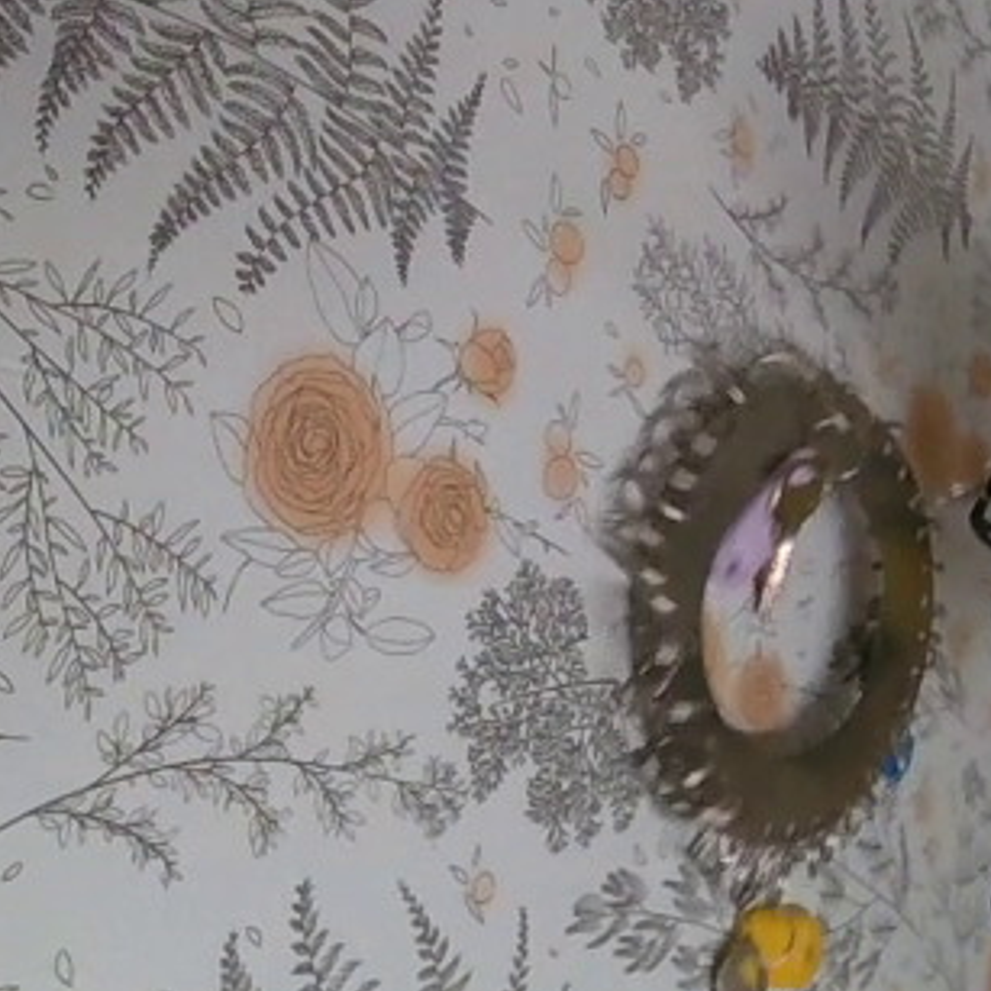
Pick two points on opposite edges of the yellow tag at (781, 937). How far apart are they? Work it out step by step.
True size ≈ 2.6 cm
Opposite edges: (781, 905), (781, 989)
Size in the image = 989 − 905 = 84 px
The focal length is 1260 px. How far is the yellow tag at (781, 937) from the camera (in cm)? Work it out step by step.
Depth = focal length × true size / size in the image = 1260 × 2.6 / 84 = 39.0 cm
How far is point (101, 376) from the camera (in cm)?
23.8
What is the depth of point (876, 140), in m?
0.450
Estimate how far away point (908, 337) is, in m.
0.458
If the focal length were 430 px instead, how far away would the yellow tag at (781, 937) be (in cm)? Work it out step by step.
Depth = focal length × true size / size in the image = 430 × 2.6 / 84 = 13.3 cm
